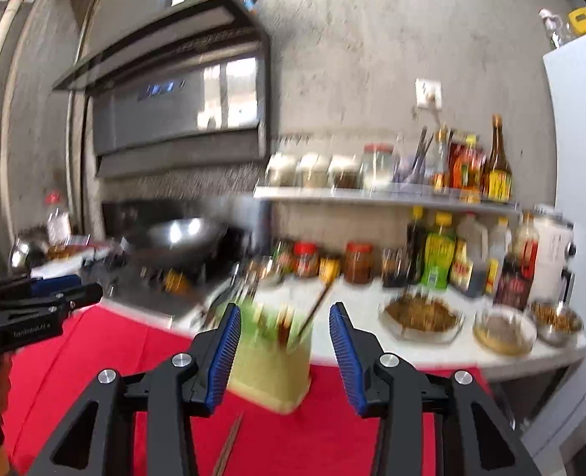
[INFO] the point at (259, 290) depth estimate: 76 cm.
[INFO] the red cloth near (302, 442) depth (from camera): 28 cm.
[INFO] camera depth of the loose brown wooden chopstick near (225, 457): 25 cm.
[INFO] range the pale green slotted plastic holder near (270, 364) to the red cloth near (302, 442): 13 cm.
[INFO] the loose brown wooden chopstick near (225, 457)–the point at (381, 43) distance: 108 cm.
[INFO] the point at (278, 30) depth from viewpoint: 69 cm.
